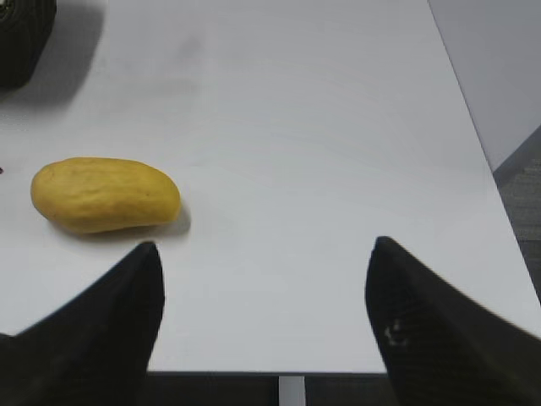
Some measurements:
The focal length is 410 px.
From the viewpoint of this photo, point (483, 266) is 0.364 metres away.
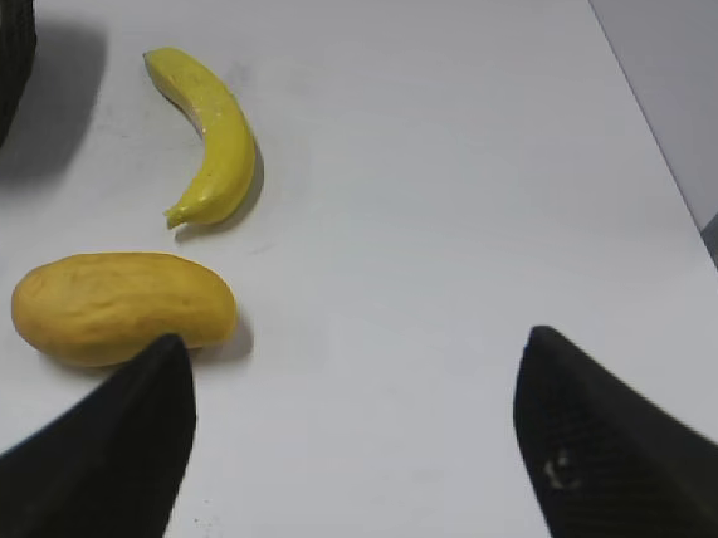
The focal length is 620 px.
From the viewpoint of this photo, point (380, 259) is 0.395 metres away.
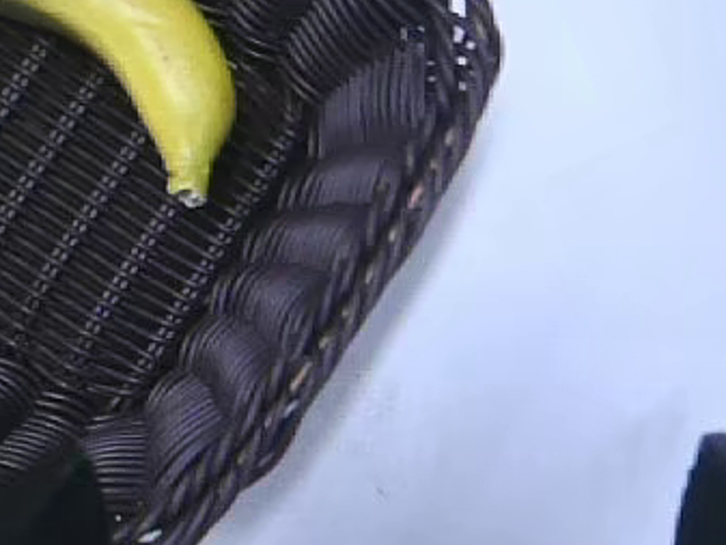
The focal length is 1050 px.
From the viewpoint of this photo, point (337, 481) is 0.362 metres away.
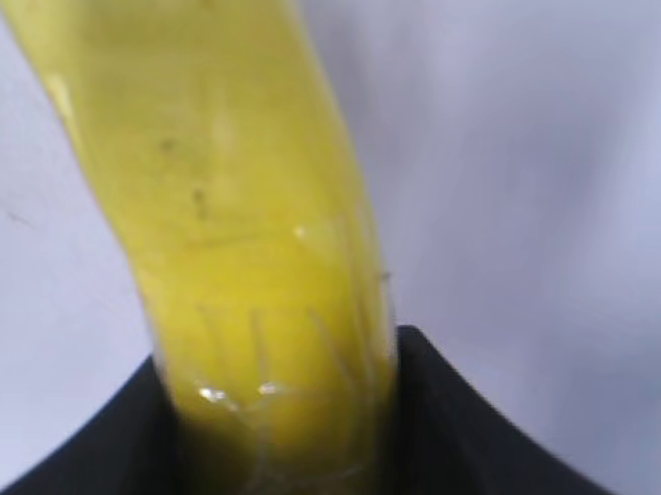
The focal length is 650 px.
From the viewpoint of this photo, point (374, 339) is 0.091 metres away.
